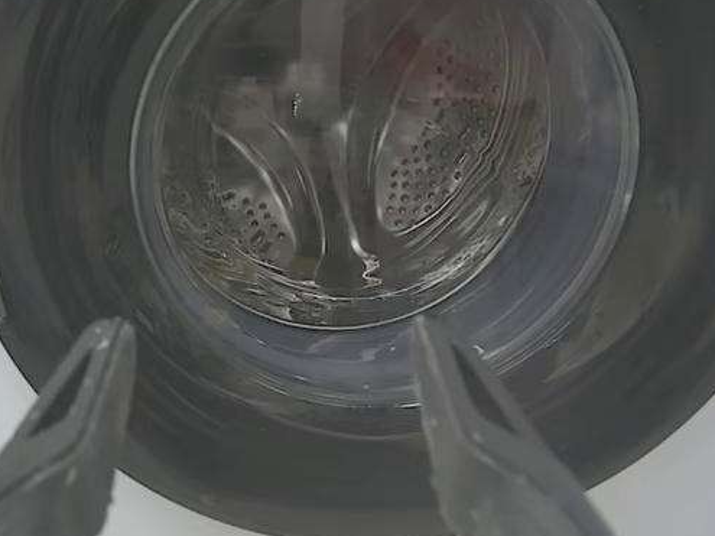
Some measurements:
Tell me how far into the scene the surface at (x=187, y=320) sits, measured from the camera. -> 0.464 m
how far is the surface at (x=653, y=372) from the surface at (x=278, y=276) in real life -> 0.256 m
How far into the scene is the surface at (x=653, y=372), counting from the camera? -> 0.466 m
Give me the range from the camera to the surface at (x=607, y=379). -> 0.470 m
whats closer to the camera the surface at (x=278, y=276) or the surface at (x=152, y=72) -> The surface at (x=152, y=72)
